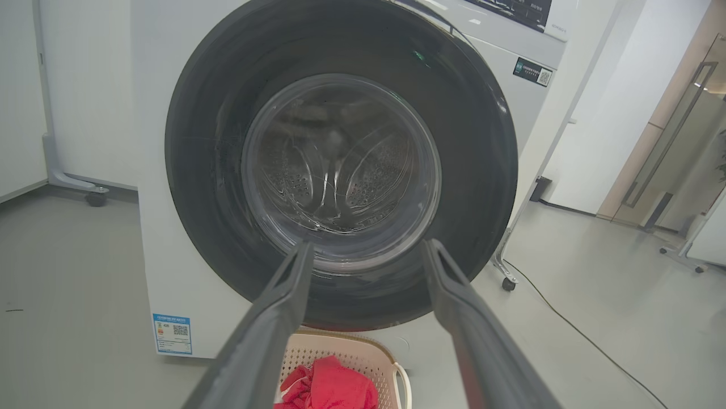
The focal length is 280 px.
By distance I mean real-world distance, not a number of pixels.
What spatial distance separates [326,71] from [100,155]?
3.539 feet

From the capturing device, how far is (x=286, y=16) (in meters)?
0.312

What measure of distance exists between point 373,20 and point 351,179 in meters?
0.232

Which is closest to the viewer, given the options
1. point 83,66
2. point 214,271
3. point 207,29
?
point 207,29

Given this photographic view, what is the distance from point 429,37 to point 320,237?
0.339 meters

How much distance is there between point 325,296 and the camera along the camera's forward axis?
1.510ft

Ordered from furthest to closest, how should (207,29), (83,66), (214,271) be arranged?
(83,66) > (214,271) > (207,29)

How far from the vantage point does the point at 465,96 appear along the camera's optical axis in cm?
35.0

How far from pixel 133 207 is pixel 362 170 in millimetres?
948

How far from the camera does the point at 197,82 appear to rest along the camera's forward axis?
1.124 feet

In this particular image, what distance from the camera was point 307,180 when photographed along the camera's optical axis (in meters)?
0.475

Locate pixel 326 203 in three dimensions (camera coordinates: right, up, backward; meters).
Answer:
(-0.066, 0.026, -0.489)

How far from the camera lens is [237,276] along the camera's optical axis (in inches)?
18.12

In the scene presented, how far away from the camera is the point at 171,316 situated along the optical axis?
0.531 metres

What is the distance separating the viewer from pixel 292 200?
480 millimetres

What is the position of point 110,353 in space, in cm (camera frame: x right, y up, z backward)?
(-44.5, -23.6, -46.4)

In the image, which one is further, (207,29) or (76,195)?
(76,195)

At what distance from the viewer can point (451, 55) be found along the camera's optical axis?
1.068 ft

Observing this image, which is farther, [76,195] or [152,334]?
[76,195]

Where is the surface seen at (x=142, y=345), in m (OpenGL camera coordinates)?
(-0.415, -0.236, -0.502)

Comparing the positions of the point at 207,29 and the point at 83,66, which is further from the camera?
the point at 83,66

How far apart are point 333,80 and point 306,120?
7.7cm

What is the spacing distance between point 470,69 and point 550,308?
4.051 feet
